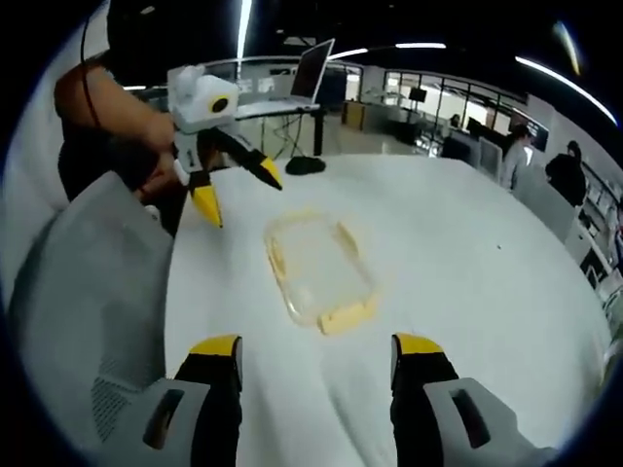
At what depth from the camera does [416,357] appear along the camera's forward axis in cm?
7.6

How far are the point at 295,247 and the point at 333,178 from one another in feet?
0.820

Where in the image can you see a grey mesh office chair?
[88, 322]

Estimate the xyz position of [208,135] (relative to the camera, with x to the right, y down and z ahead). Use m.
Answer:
(-0.143, -0.139, 0.224)

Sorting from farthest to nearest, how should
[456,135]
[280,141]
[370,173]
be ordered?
[456,135] > [280,141] > [370,173]

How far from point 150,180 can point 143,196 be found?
69mm

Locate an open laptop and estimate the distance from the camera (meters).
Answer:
[316,69], 0.494 meters

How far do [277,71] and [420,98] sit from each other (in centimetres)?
364.0

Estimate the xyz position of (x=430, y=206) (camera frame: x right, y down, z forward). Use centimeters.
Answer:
(26.1, -7.3, 40.8)

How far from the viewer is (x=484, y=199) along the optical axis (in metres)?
0.499

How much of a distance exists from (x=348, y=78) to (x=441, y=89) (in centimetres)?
248.8

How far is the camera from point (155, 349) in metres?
0.159

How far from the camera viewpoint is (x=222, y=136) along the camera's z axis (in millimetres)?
232

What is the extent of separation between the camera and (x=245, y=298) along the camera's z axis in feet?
0.727

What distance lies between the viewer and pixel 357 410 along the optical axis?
134mm

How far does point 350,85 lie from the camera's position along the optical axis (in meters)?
4.303

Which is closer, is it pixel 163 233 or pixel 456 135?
pixel 163 233

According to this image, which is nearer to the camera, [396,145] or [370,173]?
[370,173]

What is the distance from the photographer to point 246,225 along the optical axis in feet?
1.060
